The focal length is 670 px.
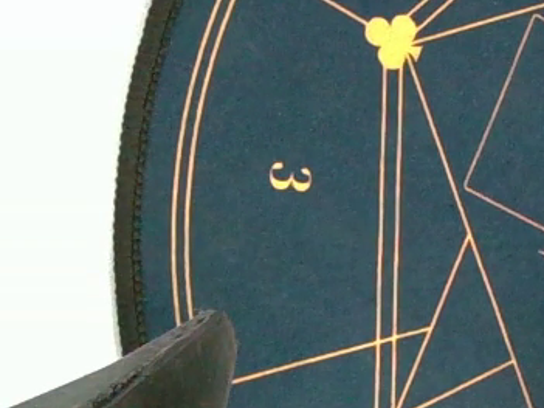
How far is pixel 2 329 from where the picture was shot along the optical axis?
0.258 m

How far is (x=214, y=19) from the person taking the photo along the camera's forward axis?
272 millimetres

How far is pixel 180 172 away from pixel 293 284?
0.060 m

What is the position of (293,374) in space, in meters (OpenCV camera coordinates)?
(0.009, 0.068, 0.267)

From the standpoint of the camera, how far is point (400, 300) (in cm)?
27.5

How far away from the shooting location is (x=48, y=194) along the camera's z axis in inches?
10.33

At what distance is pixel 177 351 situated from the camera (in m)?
0.125

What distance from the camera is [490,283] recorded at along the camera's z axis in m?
0.281

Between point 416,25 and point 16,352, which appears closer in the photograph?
point 16,352

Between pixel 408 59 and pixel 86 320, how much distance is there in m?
0.163

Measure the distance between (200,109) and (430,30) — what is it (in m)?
0.102

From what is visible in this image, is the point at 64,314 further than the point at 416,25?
No

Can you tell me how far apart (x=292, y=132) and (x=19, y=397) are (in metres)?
0.138

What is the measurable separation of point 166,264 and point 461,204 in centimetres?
12.3

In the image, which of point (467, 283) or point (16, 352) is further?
point (467, 283)

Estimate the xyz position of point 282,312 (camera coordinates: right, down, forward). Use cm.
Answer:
(0.5, 4.3, 26.8)

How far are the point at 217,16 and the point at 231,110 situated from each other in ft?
0.119

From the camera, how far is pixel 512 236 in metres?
0.283

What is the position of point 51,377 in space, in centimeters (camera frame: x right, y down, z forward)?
(-7.7, 6.3, 25.9)

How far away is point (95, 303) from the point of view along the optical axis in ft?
0.860

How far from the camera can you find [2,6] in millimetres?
264
